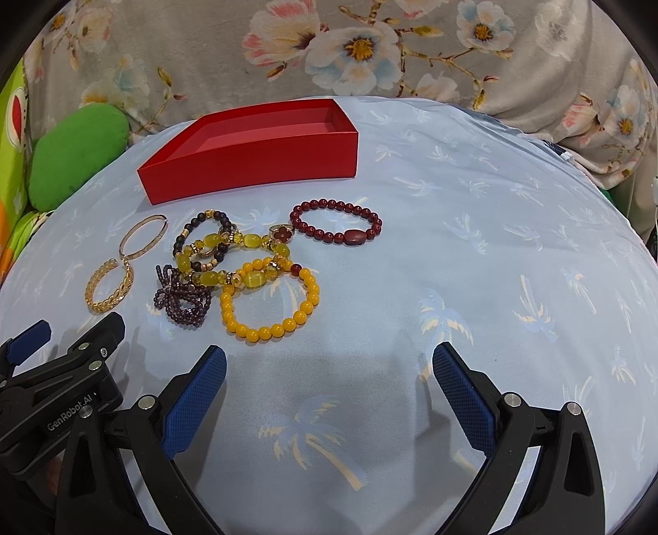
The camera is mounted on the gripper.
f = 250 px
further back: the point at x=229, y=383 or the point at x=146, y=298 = point at x=146, y=298
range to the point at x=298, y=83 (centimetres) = 47.3
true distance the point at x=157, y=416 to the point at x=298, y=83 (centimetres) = 65.1
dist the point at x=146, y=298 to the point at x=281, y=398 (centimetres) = 13.0
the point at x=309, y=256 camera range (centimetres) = 17.7
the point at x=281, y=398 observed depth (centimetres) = 11.4
